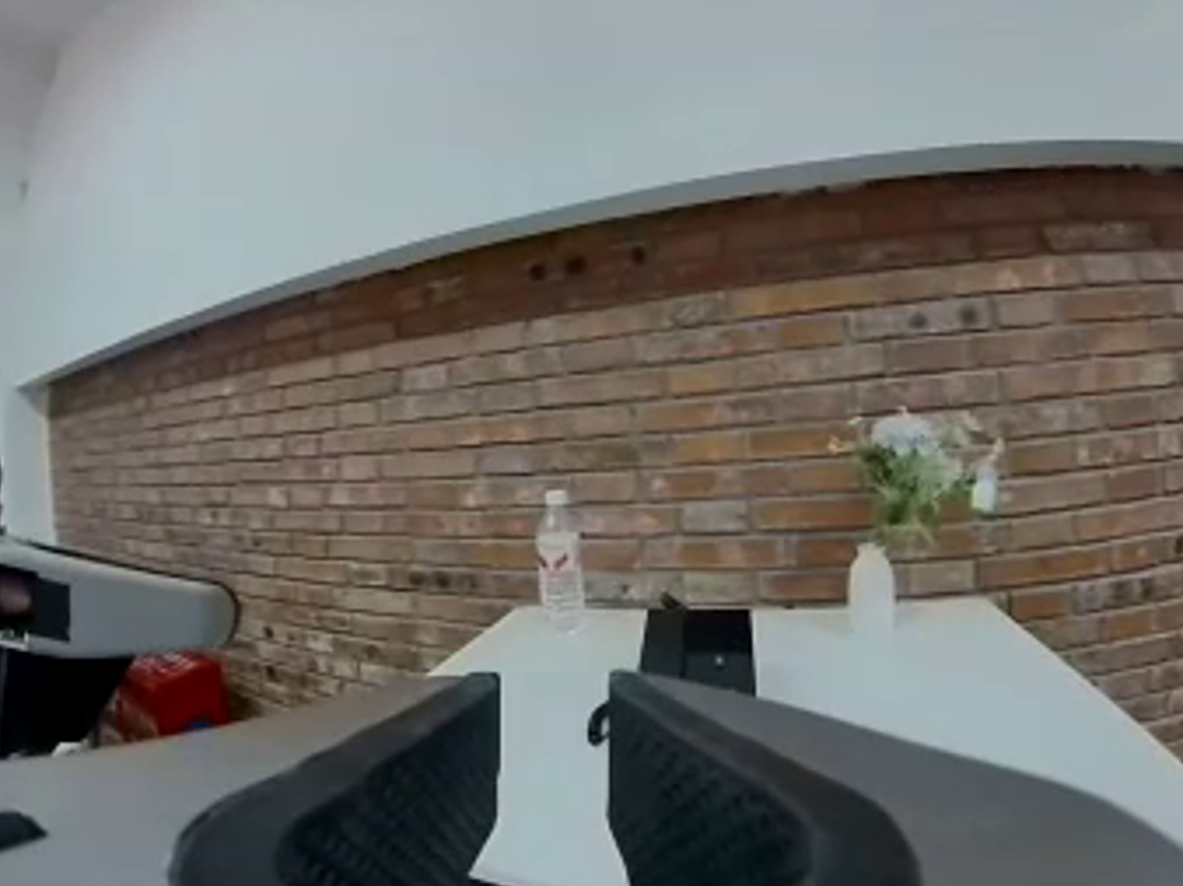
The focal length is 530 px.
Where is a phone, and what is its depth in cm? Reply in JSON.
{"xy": [694, 649], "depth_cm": 52.4}
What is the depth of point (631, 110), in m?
0.776
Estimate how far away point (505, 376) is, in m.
1.012
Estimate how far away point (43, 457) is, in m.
1.924
